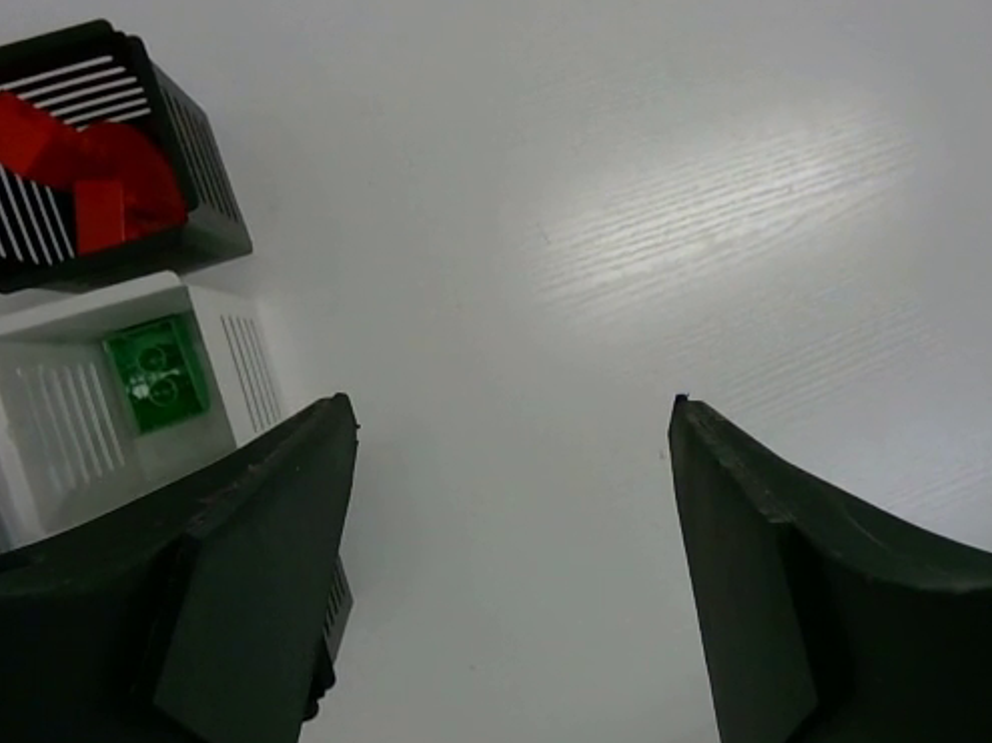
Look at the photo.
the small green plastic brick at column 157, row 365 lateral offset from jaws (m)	left 0.172
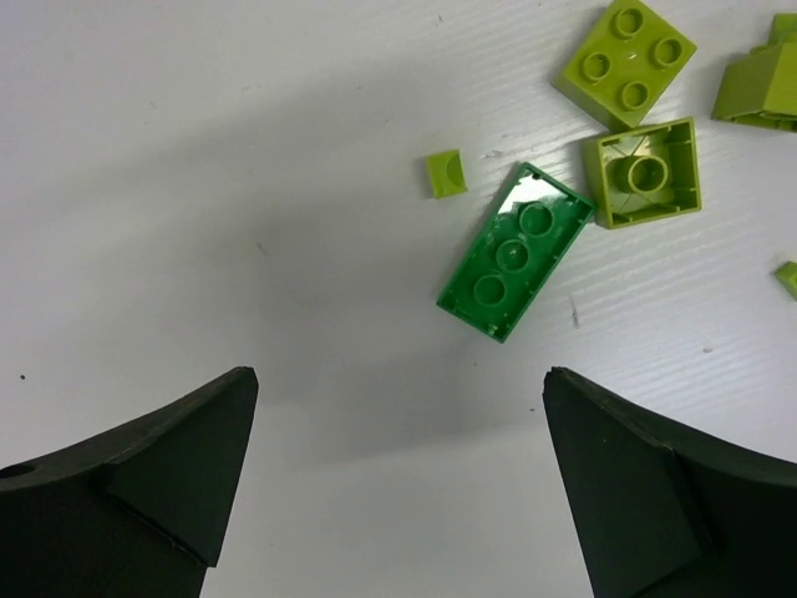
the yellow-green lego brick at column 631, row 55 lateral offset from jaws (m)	right 0.078
